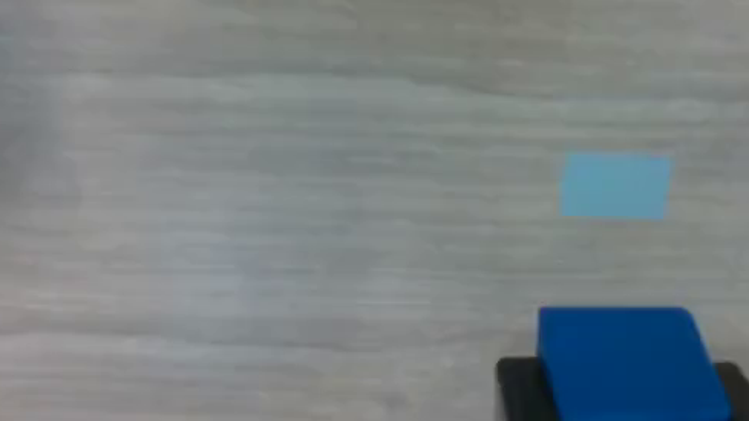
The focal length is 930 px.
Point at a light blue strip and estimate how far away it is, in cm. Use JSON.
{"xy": [622, 186], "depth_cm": 24.2}
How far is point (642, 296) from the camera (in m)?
0.258
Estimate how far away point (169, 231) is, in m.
0.246
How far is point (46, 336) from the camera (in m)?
0.261
